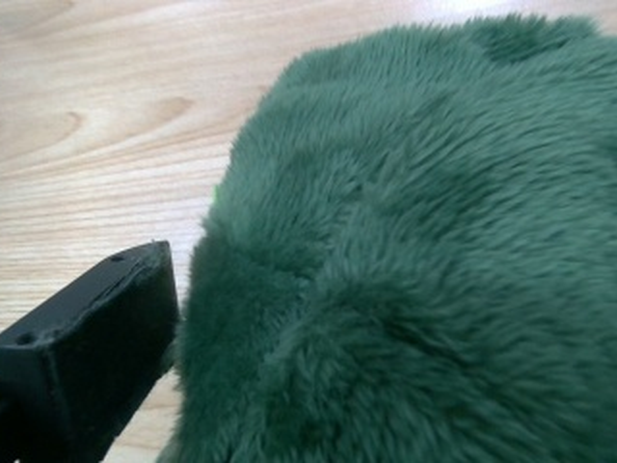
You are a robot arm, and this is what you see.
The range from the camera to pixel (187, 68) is 173 mm.
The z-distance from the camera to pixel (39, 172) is 180 mm.
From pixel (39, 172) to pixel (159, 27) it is 77 mm.
